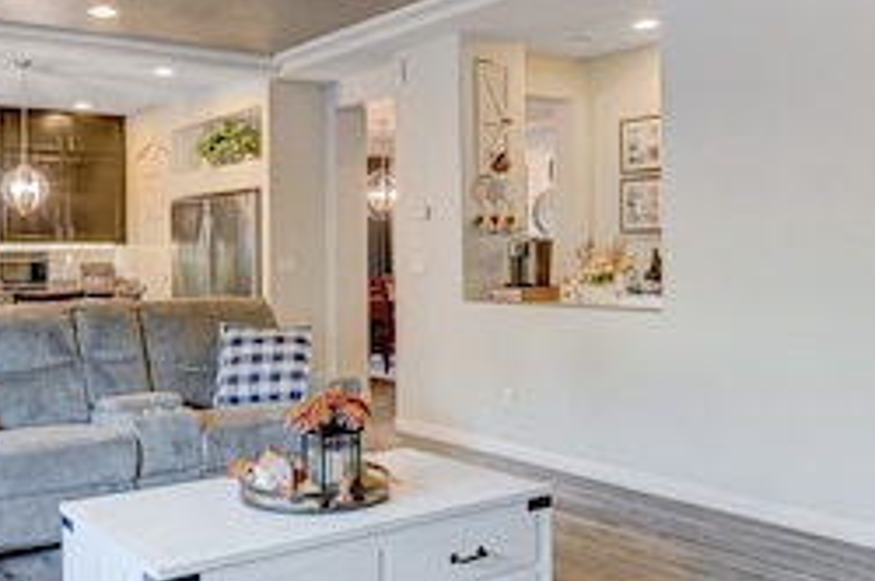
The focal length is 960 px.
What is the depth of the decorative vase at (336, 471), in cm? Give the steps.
Opposite edges: (332, 424), (332, 506)
Physical size ≈ 23.4 cm
Size in the image = 506 − 424 = 82 px
Distance from the camera = focal length × physical size ÷ size in the image = 960 × 23.4 ÷ 82 = 274.0 cm
